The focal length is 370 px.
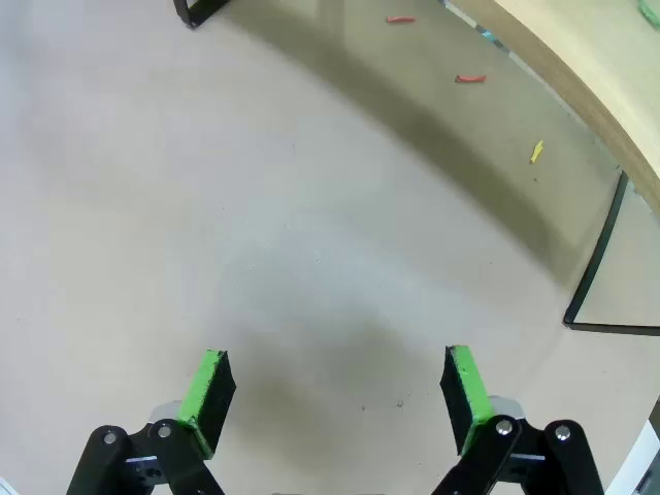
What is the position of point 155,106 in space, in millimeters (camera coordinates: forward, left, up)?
(240, 130, 110)

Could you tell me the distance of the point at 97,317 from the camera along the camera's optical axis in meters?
0.224

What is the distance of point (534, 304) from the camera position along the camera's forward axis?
0.266 m

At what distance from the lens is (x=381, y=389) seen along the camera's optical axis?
0.805 ft

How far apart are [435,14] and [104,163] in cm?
30.4

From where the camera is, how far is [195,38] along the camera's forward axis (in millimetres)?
248

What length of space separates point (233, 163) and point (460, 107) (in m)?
0.182

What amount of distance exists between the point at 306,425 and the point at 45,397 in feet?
0.670

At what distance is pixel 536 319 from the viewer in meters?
0.265

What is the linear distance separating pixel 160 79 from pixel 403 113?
0.188 meters

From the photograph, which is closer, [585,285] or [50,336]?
[50,336]

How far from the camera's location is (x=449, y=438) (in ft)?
0.817

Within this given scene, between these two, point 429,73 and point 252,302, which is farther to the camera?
point 429,73

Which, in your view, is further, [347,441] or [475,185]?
[475,185]

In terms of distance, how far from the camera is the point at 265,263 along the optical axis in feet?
0.795

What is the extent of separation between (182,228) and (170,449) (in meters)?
0.181

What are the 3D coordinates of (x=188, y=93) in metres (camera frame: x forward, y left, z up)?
(0.244, 0.105, 0.120)

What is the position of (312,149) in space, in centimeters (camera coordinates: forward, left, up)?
(25.2, 1.2, 7.4)

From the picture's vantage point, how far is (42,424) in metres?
0.208

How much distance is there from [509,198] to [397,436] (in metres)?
0.201

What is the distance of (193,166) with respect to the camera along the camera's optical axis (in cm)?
24.1
